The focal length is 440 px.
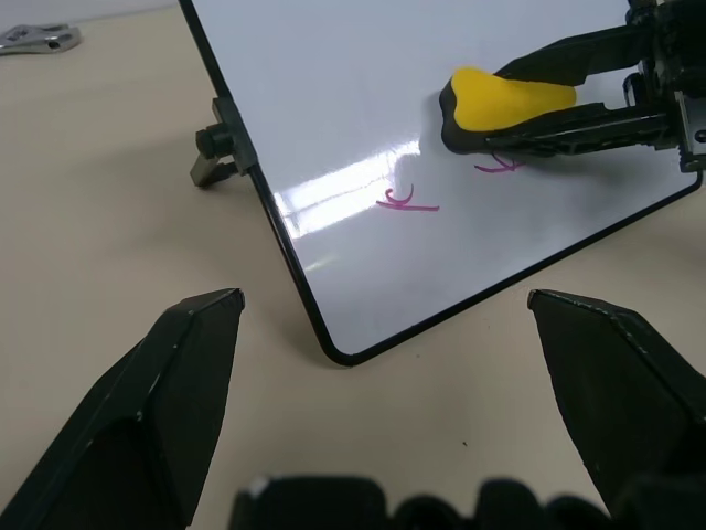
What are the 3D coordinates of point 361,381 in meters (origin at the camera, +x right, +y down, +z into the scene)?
(0.003, 0.049, 0.186)

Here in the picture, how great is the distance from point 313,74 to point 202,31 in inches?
1.95

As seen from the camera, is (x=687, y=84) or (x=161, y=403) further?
(x=687, y=84)

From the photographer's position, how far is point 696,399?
0.06 meters

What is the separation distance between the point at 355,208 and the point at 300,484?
0.16m

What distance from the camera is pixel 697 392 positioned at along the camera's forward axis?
0.202ft

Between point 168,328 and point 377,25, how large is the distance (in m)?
0.20

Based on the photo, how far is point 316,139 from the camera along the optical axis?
0.636 ft

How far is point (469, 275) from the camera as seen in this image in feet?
0.70

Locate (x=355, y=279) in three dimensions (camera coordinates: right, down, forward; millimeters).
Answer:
(1, 6, 194)

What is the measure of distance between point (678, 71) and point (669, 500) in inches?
7.87

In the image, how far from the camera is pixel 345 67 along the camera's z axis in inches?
8.00

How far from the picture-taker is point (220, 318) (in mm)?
88

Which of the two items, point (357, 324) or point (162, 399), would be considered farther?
point (357, 324)

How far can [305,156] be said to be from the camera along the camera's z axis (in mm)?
192

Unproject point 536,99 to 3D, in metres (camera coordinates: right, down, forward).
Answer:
(0.090, -0.082, 0.211)

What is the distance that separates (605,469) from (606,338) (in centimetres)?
2.3

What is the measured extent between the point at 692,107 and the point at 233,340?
0.21 metres

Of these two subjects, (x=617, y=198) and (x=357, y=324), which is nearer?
(x=357, y=324)

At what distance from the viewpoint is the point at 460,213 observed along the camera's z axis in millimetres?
217

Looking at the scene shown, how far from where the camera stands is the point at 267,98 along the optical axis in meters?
0.19

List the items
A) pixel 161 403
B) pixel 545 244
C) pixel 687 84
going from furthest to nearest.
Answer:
pixel 545 244
pixel 687 84
pixel 161 403

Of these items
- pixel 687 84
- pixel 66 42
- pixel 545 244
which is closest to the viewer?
pixel 687 84
